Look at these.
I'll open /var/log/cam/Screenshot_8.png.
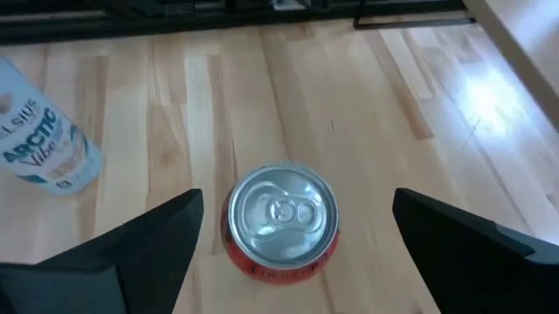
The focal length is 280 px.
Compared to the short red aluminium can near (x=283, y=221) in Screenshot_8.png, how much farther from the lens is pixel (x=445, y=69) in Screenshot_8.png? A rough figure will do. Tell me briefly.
Around 23 centimeters deeper.
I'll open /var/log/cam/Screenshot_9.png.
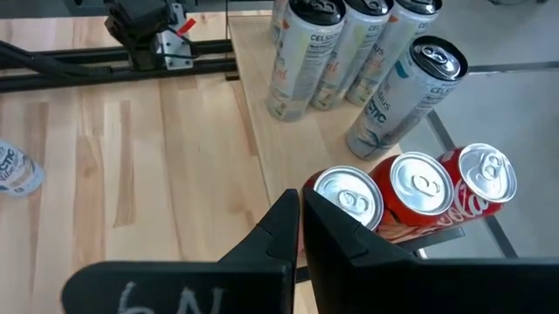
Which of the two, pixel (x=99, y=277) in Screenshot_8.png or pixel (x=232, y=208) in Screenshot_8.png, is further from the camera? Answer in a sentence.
Pixel (x=232, y=208) in Screenshot_8.png is farther.
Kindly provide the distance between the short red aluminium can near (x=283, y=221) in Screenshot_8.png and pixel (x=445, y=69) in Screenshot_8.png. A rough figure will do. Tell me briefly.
Best guess: 34 centimeters.
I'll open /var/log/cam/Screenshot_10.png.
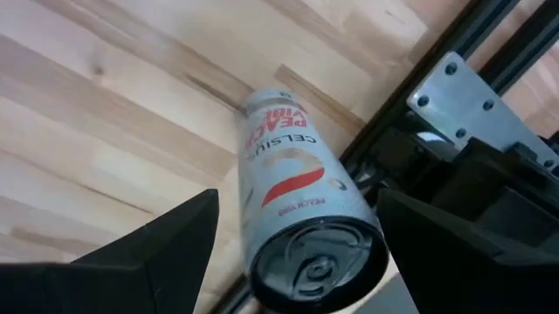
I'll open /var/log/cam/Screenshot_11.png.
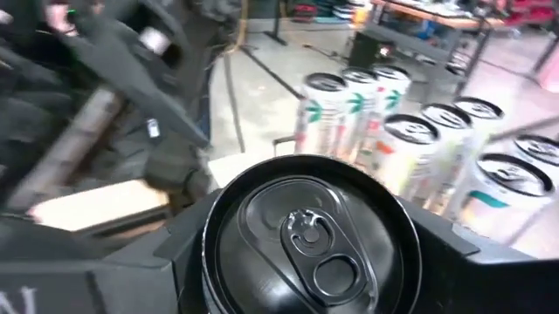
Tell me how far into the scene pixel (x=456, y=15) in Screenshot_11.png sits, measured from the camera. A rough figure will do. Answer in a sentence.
It's roughly 274 centimeters from the lens.
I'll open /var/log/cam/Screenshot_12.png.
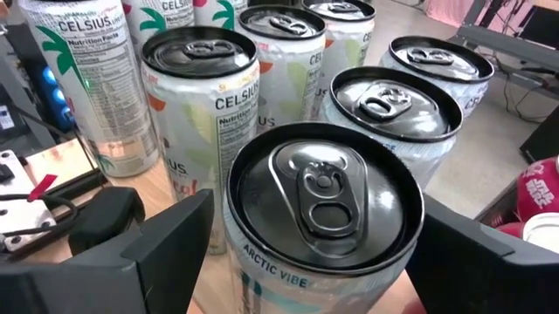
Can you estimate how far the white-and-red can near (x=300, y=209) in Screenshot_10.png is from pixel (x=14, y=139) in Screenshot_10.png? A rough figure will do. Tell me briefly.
About 25 centimeters apart.
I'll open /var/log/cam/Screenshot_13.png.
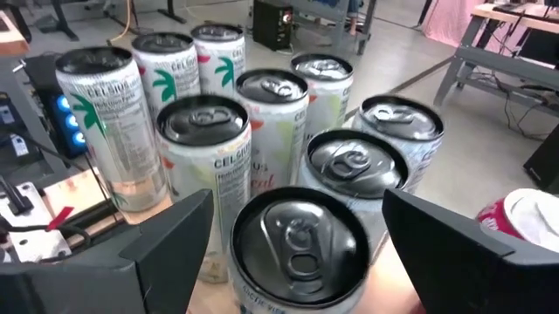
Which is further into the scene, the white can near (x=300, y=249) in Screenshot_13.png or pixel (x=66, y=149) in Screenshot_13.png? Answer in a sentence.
That would be pixel (x=66, y=149) in Screenshot_13.png.
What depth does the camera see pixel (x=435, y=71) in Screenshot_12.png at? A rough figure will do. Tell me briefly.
Roughly 14 centimeters.
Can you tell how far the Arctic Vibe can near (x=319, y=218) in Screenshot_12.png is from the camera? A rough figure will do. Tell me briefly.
Around 8 centimeters.
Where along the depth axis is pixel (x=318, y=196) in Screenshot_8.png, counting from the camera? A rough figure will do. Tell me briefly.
Roughly 15 centimeters.
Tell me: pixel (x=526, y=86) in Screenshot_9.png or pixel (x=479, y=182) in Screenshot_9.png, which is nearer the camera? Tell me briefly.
Pixel (x=479, y=182) in Screenshot_9.png, it seems.
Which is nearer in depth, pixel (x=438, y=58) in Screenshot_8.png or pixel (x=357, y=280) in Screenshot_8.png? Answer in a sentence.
I'd say pixel (x=357, y=280) in Screenshot_8.png.
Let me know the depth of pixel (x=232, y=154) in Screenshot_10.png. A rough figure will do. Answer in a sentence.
The depth is 25 centimeters.
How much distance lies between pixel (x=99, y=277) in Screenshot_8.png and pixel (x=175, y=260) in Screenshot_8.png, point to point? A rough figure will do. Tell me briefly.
About 3 centimeters.
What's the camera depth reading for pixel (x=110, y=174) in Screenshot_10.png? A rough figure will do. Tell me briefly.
Depth: 24 centimeters.
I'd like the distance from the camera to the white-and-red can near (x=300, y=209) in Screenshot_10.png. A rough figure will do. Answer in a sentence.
The white-and-red can near (x=300, y=209) in Screenshot_10.png sits about 10 centimeters away.
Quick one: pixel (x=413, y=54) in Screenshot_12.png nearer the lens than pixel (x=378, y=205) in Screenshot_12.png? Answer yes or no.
No
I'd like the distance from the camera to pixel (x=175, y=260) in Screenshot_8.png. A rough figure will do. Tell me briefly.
Depth: 8 centimeters.
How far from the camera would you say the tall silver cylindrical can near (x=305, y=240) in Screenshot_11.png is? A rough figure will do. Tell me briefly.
7 centimeters, roughly.
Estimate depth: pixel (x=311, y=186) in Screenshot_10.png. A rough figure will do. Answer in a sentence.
It's about 11 centimeters away.
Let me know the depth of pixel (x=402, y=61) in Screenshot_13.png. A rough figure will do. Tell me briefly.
331 centimeters, roughly.
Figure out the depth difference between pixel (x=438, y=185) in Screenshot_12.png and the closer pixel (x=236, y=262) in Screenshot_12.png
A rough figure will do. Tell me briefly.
About 154 centimeters.
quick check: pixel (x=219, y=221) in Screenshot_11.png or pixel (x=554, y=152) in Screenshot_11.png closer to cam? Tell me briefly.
Should be pixel (x=219, y=221) in Screenshot_11.png.
